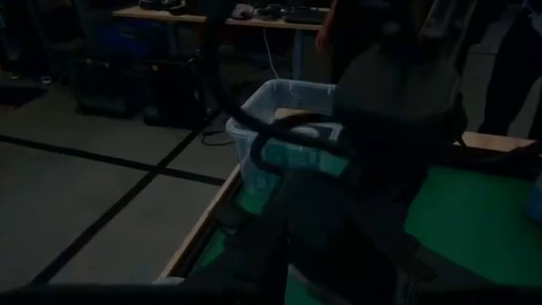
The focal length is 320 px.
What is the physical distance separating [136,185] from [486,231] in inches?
76.17

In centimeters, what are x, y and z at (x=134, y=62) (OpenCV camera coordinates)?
(-106.4, -70.3, 255.6)

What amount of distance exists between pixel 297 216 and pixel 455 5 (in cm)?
17.1

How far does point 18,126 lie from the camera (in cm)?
273.5

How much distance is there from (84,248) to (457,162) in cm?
168.2

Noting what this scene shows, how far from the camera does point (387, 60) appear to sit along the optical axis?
190 mm

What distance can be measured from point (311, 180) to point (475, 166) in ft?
2.145

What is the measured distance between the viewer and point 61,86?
11.339 ft

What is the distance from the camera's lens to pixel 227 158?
2263mm

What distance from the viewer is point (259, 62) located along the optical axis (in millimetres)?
3263

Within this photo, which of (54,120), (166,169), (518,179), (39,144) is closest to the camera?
(518,179)

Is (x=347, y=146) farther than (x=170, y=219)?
No

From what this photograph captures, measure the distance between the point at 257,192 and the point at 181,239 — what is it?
1171 millimetres

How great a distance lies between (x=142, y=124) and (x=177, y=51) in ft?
2.499

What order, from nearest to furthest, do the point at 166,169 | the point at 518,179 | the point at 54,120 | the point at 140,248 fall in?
the point at 518,179, the point at 140,248, the point at 166,169, the point at 54,120

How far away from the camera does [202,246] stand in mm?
507

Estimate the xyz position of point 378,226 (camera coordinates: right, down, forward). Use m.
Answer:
(0.028, 0.019, 0.083)

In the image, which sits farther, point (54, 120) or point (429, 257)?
point (54, 120)

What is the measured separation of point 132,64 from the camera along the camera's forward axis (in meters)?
2.568

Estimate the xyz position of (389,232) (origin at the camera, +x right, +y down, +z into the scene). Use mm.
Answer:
(29, 20, 78)

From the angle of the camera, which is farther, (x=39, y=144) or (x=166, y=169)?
(x=39, y=144)

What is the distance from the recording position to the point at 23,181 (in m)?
2.092

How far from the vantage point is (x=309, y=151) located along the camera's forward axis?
514 mm
